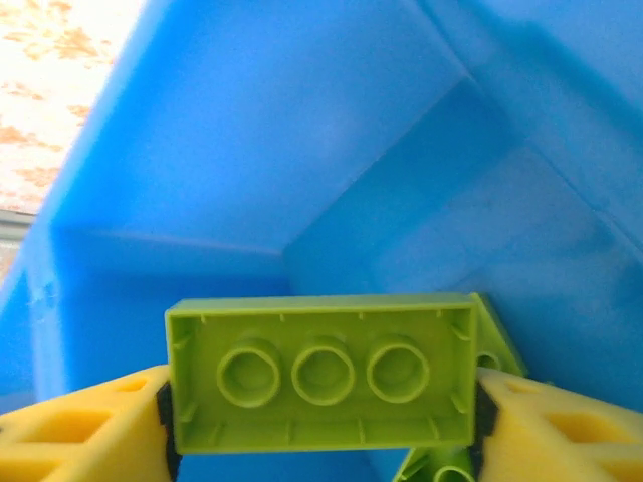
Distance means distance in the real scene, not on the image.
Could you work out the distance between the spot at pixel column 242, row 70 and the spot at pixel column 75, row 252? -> roughly 84mm
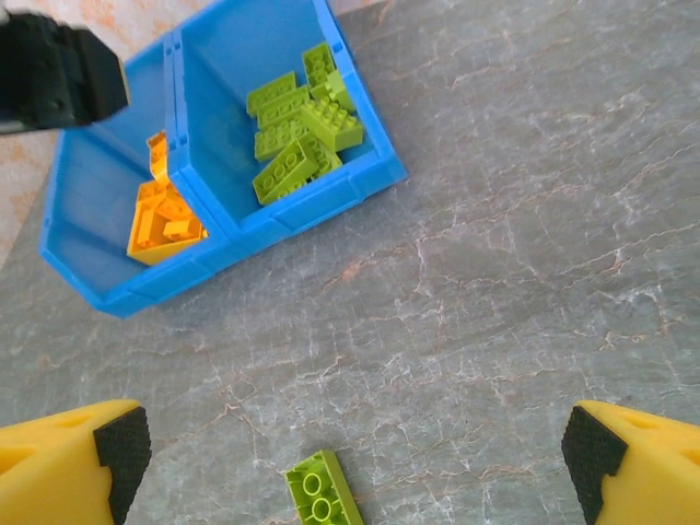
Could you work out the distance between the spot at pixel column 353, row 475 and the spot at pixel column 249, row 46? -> roughly 421mm
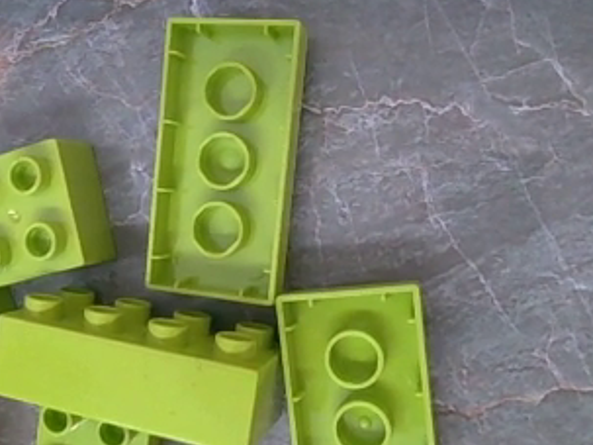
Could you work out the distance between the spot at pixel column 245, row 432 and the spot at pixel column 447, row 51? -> roughly 95mm
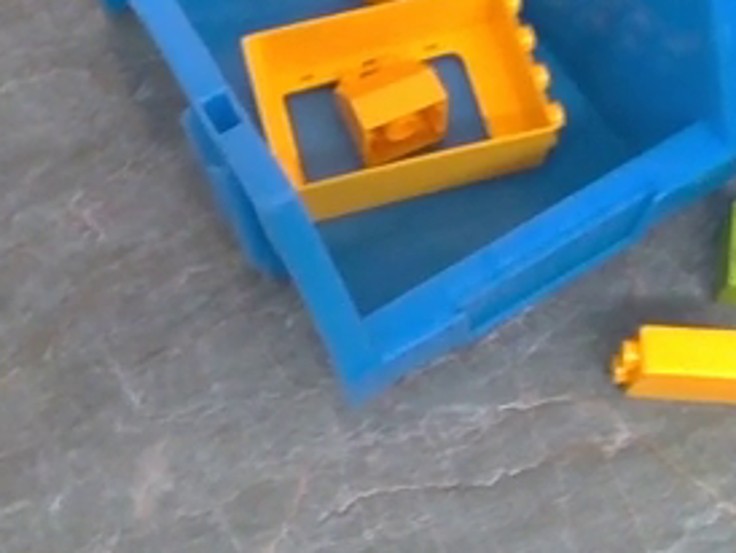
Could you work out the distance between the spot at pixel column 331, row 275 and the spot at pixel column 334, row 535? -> roughly 104mm
